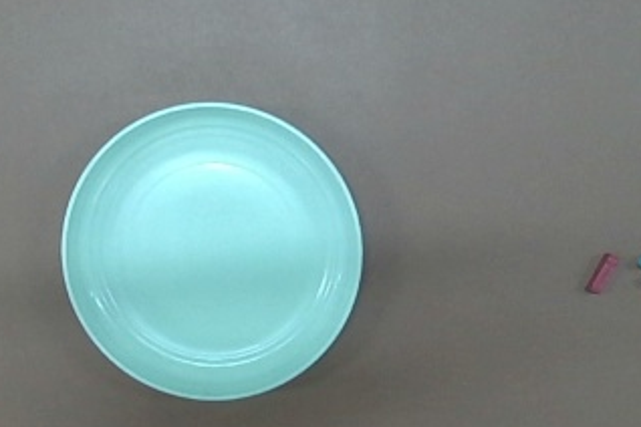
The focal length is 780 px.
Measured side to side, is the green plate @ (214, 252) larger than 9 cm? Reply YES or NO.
YES
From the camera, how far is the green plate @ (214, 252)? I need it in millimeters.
534
